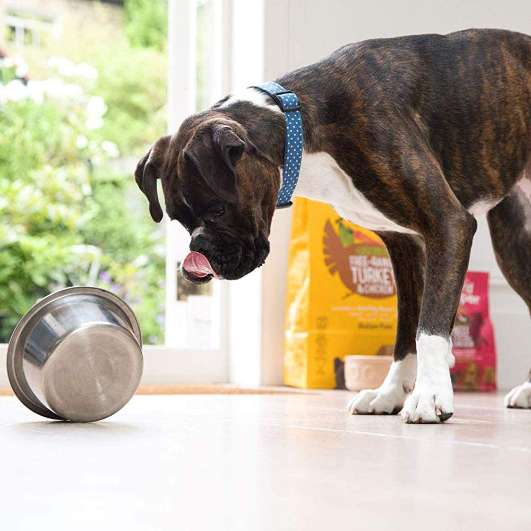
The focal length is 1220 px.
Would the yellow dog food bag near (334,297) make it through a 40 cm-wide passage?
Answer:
Yes
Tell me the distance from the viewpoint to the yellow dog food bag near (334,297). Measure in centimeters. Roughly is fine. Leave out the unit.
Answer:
208
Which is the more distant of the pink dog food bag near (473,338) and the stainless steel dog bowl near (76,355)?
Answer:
pink dog food bag
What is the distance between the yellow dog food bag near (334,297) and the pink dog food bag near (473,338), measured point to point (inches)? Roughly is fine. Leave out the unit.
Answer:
10
